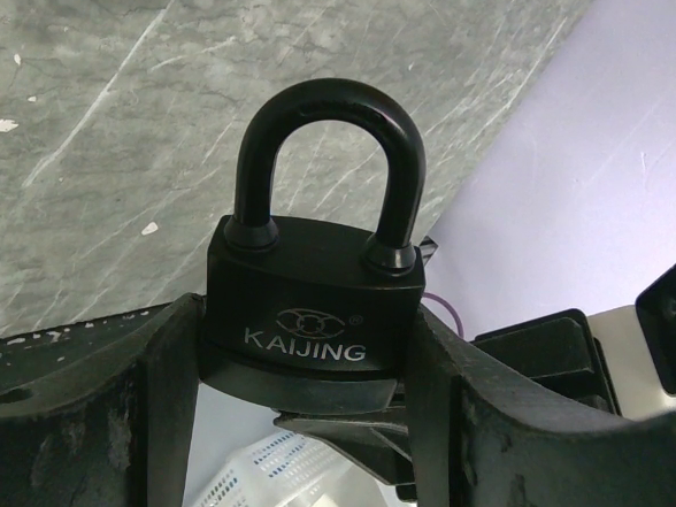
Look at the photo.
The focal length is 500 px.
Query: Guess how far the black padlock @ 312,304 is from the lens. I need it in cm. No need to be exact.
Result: Roughly 12 cm.
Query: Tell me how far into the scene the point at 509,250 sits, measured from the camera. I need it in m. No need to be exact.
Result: The camera is 0.65 m from the point at 509,250.
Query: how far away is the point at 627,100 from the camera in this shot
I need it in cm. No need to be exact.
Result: Somewhere near 55 cm.
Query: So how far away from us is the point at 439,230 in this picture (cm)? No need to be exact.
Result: 71 cm.
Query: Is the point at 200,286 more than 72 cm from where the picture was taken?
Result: no
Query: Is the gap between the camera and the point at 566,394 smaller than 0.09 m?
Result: no
